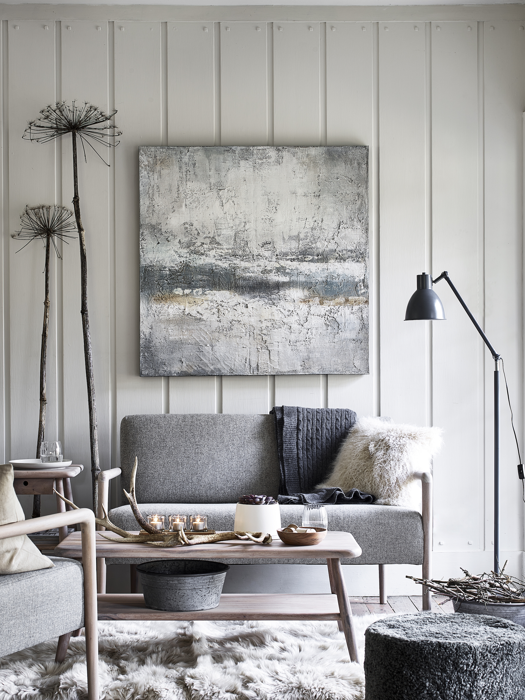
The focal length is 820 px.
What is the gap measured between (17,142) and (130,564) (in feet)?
7.38

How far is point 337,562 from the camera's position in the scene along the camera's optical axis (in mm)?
2945

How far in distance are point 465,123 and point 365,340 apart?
4.15ft

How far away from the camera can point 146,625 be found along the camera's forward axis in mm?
3356

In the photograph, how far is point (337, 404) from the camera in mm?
4326

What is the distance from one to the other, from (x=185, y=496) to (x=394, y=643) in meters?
2.00

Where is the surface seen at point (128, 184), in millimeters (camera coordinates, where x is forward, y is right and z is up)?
(4346, -699, 865)

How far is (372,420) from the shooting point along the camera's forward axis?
407 centimetres

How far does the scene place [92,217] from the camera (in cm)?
433

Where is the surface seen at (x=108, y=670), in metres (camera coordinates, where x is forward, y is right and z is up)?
(2.82, -0.53, -1.11)

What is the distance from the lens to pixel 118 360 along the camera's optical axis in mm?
4314

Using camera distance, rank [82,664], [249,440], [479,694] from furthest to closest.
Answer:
1. [249,440]
2. [82,664]
3. [479,694]

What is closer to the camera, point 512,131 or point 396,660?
point 396,660

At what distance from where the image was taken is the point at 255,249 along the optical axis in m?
4.29

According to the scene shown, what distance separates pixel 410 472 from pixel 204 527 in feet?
3.68

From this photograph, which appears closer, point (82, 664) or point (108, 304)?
point (82, 664)

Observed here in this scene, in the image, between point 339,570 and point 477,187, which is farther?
point 477,187

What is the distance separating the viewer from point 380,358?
432cm

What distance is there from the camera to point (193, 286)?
429 centimetres

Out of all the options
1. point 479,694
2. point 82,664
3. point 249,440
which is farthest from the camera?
point 249,440

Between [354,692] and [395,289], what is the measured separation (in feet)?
7.44

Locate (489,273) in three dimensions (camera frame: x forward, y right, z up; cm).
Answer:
(434, 120, 40)

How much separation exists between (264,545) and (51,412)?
1.88 meters
